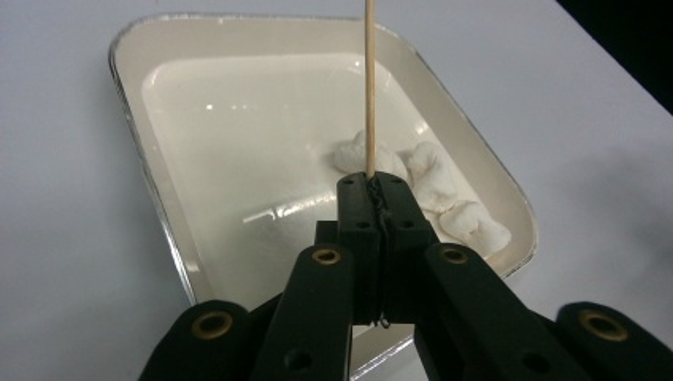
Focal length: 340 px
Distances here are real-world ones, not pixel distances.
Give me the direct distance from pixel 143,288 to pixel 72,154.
5.3 centimeters
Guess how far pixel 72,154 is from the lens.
11.5 centimeters
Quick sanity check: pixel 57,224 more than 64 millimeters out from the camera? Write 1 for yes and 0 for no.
1
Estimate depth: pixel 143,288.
10.3 centimeters
